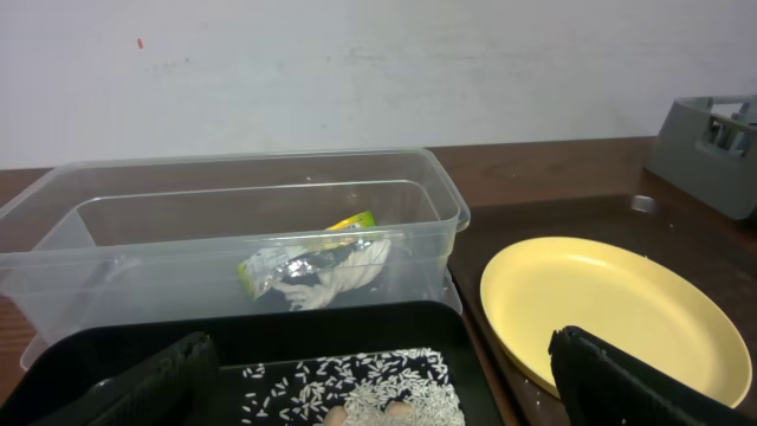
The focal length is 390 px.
Q: Left or right: where is the yellow plate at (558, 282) relative to the jaws?
A: Right
Q: Left or right of the claw is the brown serving tray at (627, 220)?
A: Right
Q: What distance along the pointing axis separates the jaws from the yellow plate (centimeters)?
A: Around 21.4 cm
Q: gripper to the black tray at (277, 339): go left or go right?
A: Left
